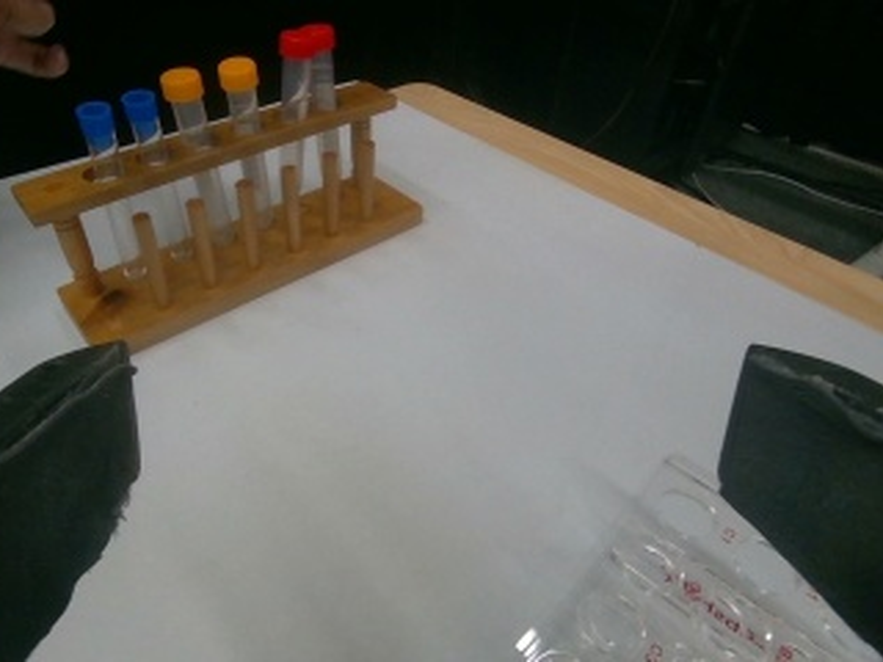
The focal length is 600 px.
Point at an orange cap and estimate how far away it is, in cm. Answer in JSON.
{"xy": [183, 86], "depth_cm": 31.7}
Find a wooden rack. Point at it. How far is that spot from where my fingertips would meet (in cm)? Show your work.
Where the fingertips would meet: at (413, 365), depth ≈ 11.2 cm
Wooden rack: at (335, 219), depth ≈ 39.6 cm
Forward = object depth − fingertip depth = 39.6 − 11.2 = 28.4 cm
Right of the fingertips ≈ -2.9 cm
Down from the fingertips ≈ -8.0 cm
Total distance = √(forward² + right² + down²) = √(28.4² + (-2.9)² + (-8.0)²) = 29.6 cm
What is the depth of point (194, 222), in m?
0.330
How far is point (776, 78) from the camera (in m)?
1.808
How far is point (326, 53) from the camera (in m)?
0.358
